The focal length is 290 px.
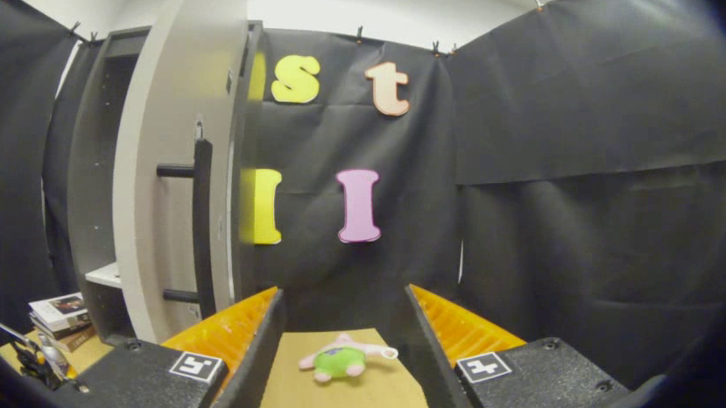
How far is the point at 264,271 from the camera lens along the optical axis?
117.6 centimetres

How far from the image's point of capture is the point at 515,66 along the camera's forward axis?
90.7 centimetres

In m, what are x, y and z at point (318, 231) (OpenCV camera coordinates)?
(-0.199, 0.143, 1.241)

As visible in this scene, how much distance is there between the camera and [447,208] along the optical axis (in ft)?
4.560

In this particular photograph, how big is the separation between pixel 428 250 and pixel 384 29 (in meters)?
1.405

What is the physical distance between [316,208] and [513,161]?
88.8cm

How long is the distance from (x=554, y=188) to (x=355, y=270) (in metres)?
0.943

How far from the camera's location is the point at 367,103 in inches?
50.80

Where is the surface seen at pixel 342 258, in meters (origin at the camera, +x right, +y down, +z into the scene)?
(-0.090, 0.289, 1.268)

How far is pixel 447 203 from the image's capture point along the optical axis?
139.0cm

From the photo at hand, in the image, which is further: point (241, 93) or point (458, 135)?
point (458, 135)

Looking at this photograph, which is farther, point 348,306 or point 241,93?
point 348,306

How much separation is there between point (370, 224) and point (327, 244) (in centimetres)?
22.8

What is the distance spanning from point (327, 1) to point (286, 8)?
247mm

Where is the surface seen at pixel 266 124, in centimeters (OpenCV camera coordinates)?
(-44.3, -41.2, 118.6)

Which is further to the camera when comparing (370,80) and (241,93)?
(370,80)

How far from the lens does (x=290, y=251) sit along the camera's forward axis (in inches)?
47.61

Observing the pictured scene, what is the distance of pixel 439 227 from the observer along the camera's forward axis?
137.8 cm

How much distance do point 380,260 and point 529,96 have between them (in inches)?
41.41

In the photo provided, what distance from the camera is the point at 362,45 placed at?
1.277 m

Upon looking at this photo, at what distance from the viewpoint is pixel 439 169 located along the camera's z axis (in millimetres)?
1380
